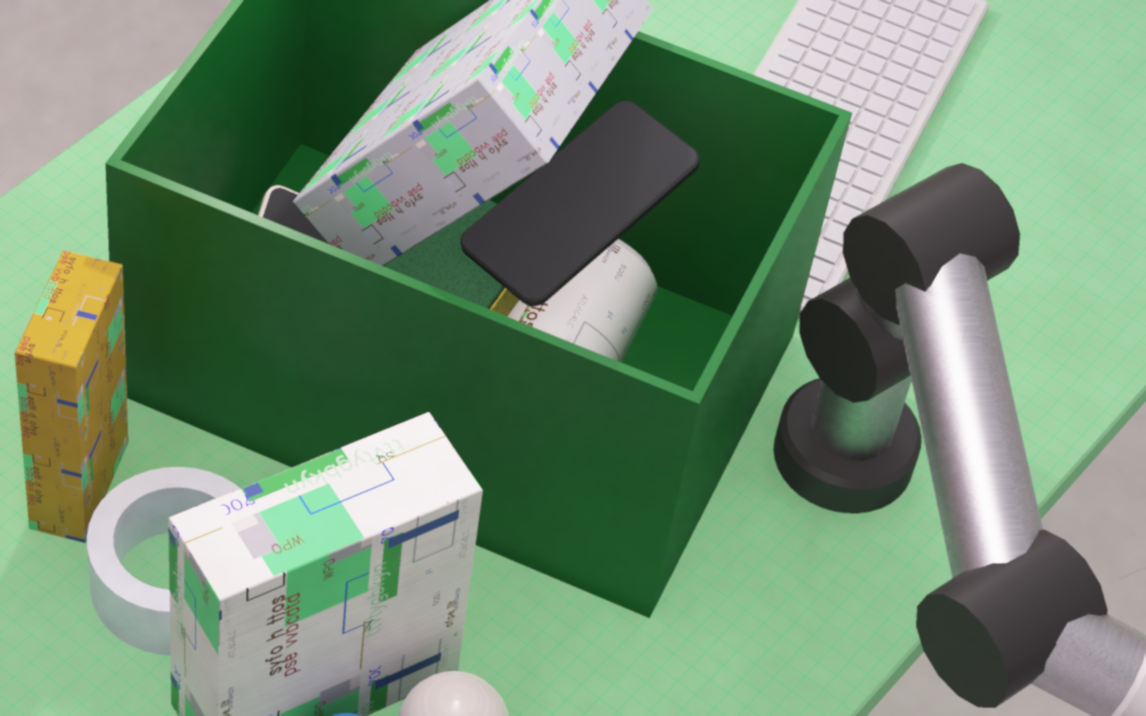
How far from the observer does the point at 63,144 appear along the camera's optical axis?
9.851ft

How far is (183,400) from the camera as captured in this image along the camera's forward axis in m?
1.76

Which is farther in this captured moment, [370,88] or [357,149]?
[370,88]

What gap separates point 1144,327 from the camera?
191.7cm

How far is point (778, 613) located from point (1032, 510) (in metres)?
0.25

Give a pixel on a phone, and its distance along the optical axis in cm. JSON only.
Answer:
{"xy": [579, 203], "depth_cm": 169.2}

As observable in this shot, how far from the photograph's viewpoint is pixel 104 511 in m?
1.67

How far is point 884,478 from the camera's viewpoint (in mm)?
1765

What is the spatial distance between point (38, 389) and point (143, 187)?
0.440ft

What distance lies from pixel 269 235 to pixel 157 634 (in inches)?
9.95

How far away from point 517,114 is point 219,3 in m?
1.67

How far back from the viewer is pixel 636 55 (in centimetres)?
174.0

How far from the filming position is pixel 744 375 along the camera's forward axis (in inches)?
66.94

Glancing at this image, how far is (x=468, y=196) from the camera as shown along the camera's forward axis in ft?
5.22

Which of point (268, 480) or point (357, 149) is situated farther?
point (357, 149)

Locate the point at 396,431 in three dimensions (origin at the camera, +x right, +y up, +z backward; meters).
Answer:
(-0.100, -0.042, -1.547)

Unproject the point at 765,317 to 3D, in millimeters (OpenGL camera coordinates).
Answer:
(118, 25, -1686)
